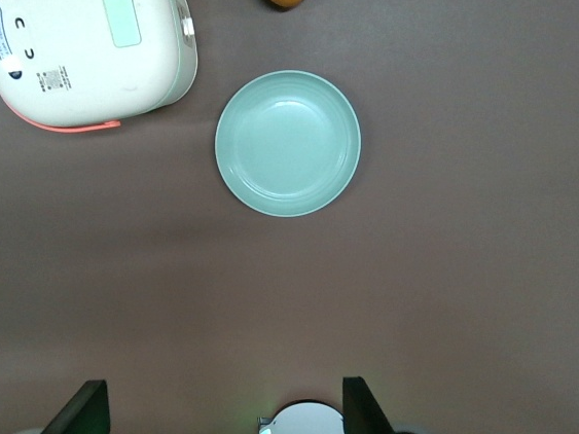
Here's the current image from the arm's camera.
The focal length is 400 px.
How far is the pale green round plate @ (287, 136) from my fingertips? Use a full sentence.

The gap from the gripper tips to the pale green round plate @ (287, 136) is around 445 millimetres.

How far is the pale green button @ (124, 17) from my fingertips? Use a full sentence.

The gap from the gripper tips to the pale green button @ (124, 17) is around 331 millimetres.

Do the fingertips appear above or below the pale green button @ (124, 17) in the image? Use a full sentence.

The fingertips appear below the pale green button @ (124, 17) in the image.

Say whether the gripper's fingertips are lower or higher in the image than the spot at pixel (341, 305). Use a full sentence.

The gripper's fingertips are lower in the image.

